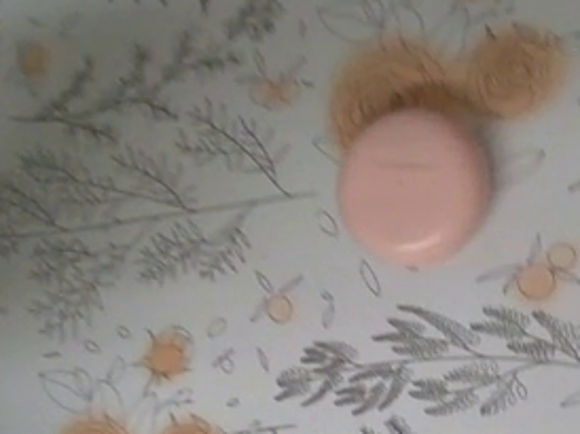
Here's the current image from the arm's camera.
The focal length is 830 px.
Q1. the pink case seen at (418, 183), width
A rough figure will do. Tell me briefly.
A1. 49 millimeters

